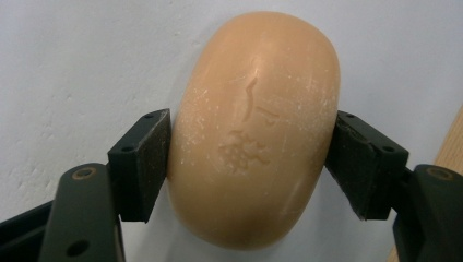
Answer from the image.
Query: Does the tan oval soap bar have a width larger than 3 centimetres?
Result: yes
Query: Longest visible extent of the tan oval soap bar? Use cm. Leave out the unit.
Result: 8.7
